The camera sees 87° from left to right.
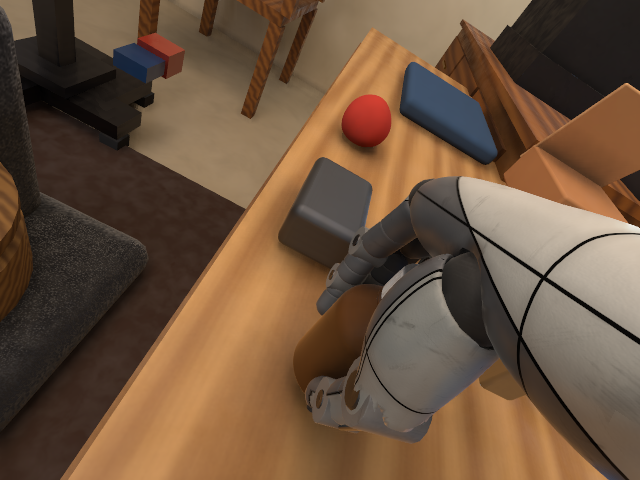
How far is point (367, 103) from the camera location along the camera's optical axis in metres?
0.409

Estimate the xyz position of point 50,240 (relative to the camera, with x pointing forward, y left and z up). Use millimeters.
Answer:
(842, 676, -1)

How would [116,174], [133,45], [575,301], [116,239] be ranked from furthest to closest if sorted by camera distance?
1. [116,174]
2. [133,45]
3. [116,239]
4. [575,301]

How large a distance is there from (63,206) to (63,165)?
29.7cm

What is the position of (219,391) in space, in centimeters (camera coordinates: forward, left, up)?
(18.5, 5.5, -8.3)

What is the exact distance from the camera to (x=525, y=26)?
1.031 meters

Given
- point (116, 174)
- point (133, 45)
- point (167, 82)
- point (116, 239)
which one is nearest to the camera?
point (116, 239)

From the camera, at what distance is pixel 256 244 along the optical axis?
0.862 ft

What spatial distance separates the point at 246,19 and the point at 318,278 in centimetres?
260.8

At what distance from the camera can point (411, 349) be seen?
0.086 m

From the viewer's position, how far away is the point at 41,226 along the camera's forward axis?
854 millimetres

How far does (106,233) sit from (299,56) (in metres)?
1.994

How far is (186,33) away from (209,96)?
0.701 m

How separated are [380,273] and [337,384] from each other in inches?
3.22

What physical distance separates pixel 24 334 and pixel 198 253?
50.6cm

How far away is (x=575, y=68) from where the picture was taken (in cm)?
85.4

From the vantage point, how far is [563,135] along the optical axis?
0.440 m

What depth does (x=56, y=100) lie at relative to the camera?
1.194m

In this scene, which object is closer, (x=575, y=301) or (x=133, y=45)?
(x=575, y=301)

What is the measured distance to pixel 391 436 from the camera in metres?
0.105

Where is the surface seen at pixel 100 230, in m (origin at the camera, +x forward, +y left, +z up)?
(0.919, 0.601, 0.026)

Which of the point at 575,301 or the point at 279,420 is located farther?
the point at 279,420

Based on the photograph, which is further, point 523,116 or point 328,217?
point 523,116
